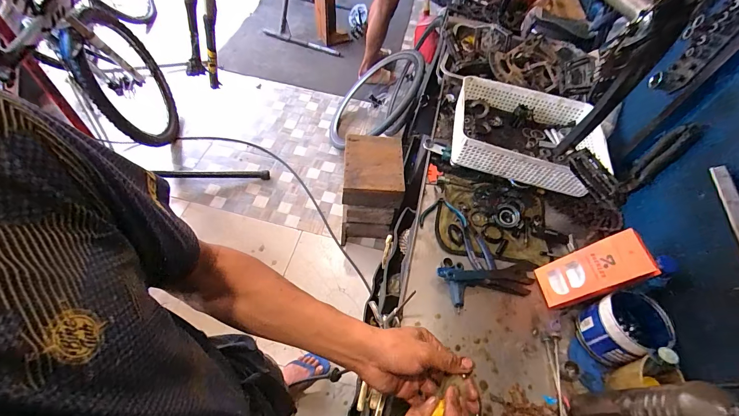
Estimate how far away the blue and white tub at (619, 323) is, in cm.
56.6
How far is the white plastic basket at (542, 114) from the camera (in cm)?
77.6
